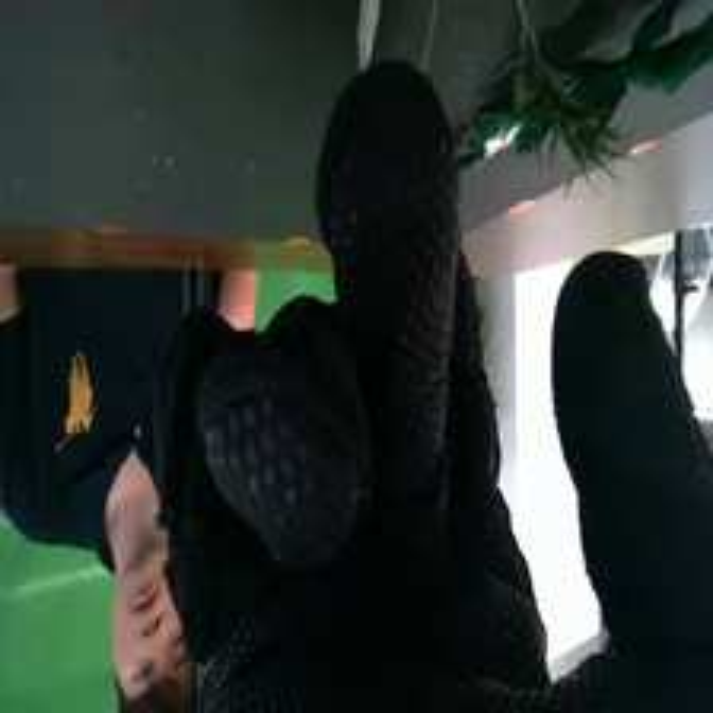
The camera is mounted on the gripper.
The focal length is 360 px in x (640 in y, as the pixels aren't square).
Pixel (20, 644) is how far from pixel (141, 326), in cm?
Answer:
94.2 cm.
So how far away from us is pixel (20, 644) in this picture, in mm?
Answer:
1108 mm.
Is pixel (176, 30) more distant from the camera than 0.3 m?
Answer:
No.
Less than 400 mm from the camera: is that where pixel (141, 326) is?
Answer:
No.
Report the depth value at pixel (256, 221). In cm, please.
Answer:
27.9 cm.
